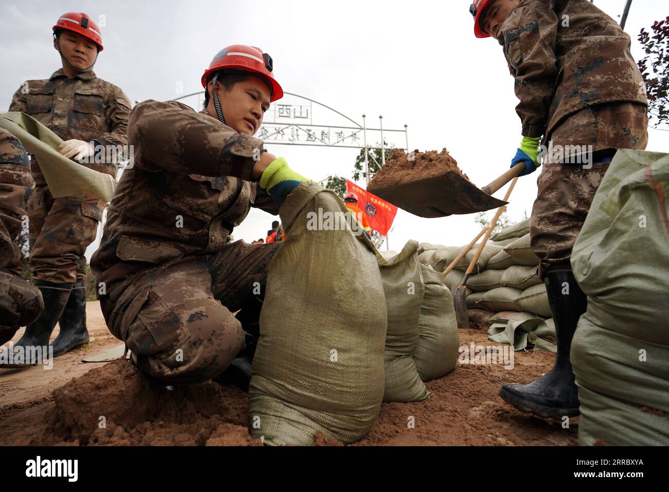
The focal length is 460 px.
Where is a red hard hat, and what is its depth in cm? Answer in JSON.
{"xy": [245, 64], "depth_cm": 150.0}
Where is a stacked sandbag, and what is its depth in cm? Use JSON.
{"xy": [319, 331], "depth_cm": 113.3}
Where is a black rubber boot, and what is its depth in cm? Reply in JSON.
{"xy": [561, 374], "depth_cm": 127.8}
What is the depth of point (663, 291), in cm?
89.8
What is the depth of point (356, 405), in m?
1.116
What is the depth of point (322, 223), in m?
1.174
